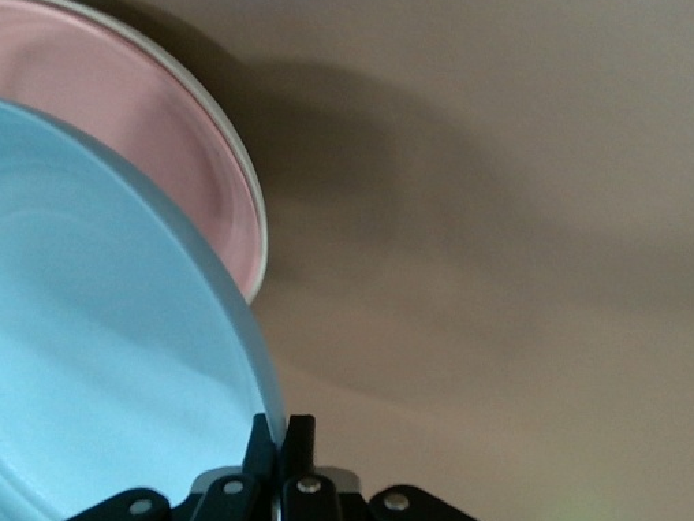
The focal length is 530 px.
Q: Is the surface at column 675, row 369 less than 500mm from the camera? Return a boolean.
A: true
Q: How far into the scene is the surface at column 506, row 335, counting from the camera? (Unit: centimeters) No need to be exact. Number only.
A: 29
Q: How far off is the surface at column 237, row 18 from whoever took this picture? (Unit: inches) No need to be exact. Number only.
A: 9
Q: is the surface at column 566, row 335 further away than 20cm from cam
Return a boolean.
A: true
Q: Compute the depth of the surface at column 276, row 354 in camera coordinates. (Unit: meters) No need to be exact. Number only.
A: 0.35
